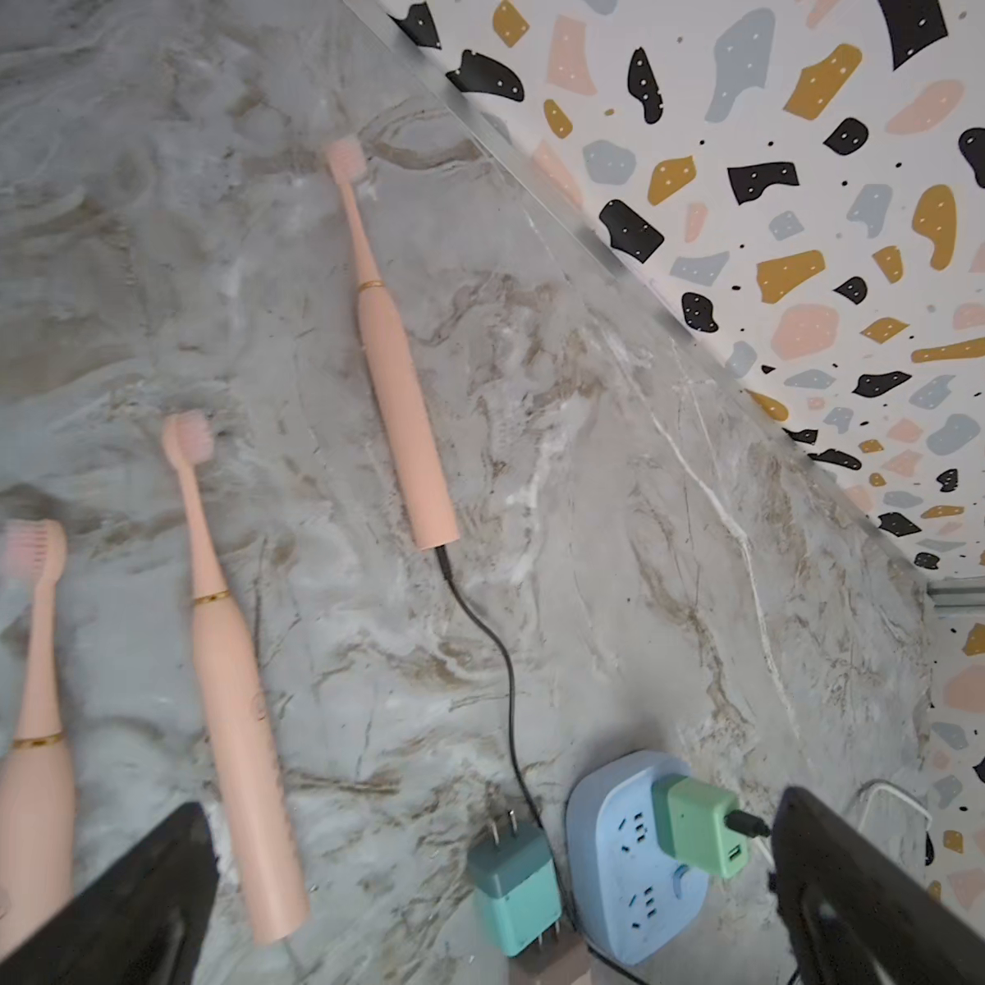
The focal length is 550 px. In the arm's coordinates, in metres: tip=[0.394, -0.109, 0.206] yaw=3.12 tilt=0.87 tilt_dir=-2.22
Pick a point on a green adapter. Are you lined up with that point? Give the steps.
Green adapter: pixel (698, 824)
Where the gripper would land, going straight down: (252, 711)
Error right in the image ≈ 0.238 m
Error up in the image ≈ -0.071 m
Image right, in the arm's axes = (cos(yaw), sin(yaw)) = (cos(3.12), sin(3.12)) = (-1.000, 0.022)
Image up, in the arm's axes = (-sin(yaw), cos(yaw)) = (-0.022, -1.000)
Move = error right * image right + error up * image up = 0.238 * (-1.000, 0.022) + (-0.071) * (-0.022, -1.000) = (-0.236, 0.076) m
Target = tip + move = (0.394, -0.109) + (-0.236, 0.076) = (0.158, -0.033) m
Length of the move = sqrt((-0.236)^2 + 0.076^2) = 0.248 m
Lined up (within 0.02 m)? 0.248 >= 0.02, so no
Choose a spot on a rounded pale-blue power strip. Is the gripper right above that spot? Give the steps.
Rounded pale-blue power strip: pixel (624, 860)
Where the gripper would land, going straight down: (252, 711)
Error right in the image ≈ 0.213 m
Error up in the image ≈ -0.093 m
Image right, in the arm's axes = (cos(yaw), sin(yaw)) = (cos(3.12), sin(3.12)) = (-1.000, 0.022)
Image up, in the arm's axes = (-sin(yaw), cos(yaw)) = (-0.022, -1.000)
Move = error right * image right + error up * image up = 0.213 * (-1.000, 0.022) + (-0.093) * (-0.022, -1.000) = (-0.211, 0.098) m
Target = tip + move = (0.394, -0.109) + (-0.211, 0.098) = (0.183, -0.011) m
Length of the move = sqrt((-0.211)^2 + 0.098^2) = 0.233 m
Lined up (within 0.02 m)? 0.233 >= 0.02, so no
